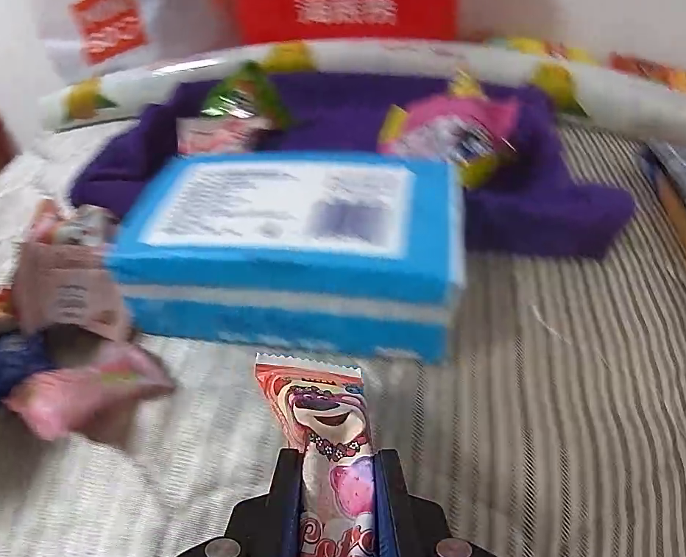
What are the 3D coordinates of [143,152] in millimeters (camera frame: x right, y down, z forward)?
(-159, -106, 333)

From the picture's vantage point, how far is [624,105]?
0.365 meters

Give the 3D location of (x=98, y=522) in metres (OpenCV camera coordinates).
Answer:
(-0.108, 0.102, 0.155)

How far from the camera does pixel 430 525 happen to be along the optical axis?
80mm

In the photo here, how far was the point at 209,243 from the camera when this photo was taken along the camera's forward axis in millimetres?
189

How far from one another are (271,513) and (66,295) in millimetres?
193

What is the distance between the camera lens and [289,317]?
7.83 inches

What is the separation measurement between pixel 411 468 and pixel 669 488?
125 mm

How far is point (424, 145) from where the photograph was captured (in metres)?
0.274

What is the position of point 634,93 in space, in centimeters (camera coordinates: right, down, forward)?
(28.7, -19.7, 35.7)

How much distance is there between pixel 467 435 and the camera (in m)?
0.180

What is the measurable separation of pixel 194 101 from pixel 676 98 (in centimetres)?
49.2

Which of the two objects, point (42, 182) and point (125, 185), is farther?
point (42, 182)

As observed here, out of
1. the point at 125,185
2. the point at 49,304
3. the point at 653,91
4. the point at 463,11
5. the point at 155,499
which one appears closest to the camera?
the point at 155,499

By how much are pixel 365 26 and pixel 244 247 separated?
347mm

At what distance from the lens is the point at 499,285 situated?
0.804 feet

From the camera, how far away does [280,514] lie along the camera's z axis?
81mm

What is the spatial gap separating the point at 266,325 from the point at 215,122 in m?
0.215

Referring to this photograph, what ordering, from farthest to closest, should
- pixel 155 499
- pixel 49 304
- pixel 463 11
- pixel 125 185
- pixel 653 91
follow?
pixel 463 11 → pixel 653 91 → pixel 125 185 → pixel 49 304 → pixel 155 499

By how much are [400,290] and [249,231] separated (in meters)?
0.069

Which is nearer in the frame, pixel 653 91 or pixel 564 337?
pixel 564 337

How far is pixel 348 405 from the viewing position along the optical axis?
0.127m

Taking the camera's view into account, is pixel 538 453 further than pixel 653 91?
No
